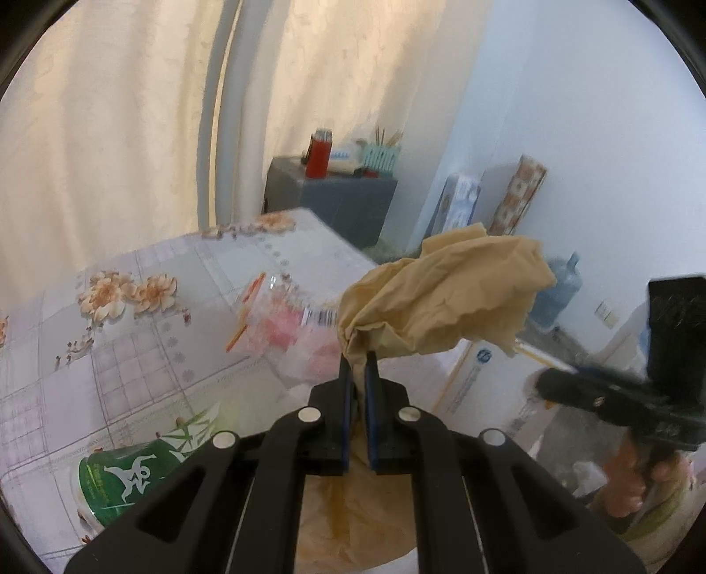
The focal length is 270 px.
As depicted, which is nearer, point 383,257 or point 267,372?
point 267,372

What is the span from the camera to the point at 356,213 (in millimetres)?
1175

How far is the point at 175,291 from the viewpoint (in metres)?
0.308

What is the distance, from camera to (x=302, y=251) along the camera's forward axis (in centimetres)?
43.6

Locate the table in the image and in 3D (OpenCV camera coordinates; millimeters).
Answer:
(146, 349), at (-234, 58, 238)

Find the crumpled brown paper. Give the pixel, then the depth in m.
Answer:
[446, 296], 0.101 m

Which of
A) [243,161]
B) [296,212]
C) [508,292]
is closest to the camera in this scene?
[508,292]

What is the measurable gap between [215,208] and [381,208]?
2.495ft

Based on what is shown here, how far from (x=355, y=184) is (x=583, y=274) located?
1431mm

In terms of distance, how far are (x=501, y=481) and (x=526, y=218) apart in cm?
176.8

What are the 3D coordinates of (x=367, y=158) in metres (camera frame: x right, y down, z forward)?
(0.065, -0.626, 1.110)

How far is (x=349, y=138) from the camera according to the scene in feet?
3.779

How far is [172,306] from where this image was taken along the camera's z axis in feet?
0.956

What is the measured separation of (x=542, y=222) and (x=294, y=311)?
1.630 meters

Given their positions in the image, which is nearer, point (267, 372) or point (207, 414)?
point (207, 414)

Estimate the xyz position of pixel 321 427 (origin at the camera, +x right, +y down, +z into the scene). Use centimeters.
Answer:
(-0.9, 3.8, 7.3)

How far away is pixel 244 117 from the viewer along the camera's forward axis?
0.710 metres

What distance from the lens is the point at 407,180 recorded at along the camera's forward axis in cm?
130.3

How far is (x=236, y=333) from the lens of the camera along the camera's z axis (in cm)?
29.4
